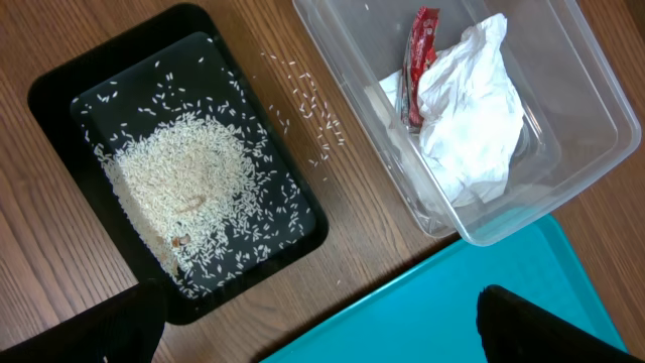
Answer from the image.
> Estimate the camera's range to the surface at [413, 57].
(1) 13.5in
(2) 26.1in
(1) 13.5in
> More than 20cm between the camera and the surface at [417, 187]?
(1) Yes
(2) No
(1) Yes
